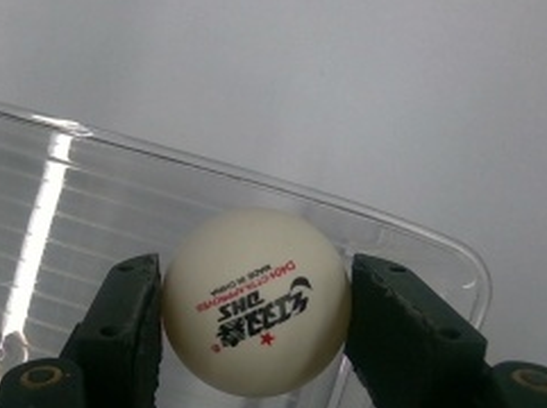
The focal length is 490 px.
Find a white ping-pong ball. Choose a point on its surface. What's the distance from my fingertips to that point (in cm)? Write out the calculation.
Where the fingertips would meet: pixel (255, 295), depth ≈ 11.4 cm
White ping-pong ball: pixel (255, 279), depth ≈ 7.9 cm
Forward = object depth - fingertip depth = 7.9 - 11.4 = -3.5 cm
Right of the fingertips ≈ -0.3 cm
Down from the fingertips ≈ -0.5 cm
Total distance = sqrt(forward^2 + right^2 + down^2) = sqrt((-3.5)^2 + (-0.3)^2 + (-0.5)^2) = 3.5 cm
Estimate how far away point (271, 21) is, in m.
0.18
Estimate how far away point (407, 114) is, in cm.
18.1
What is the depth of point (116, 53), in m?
0.18
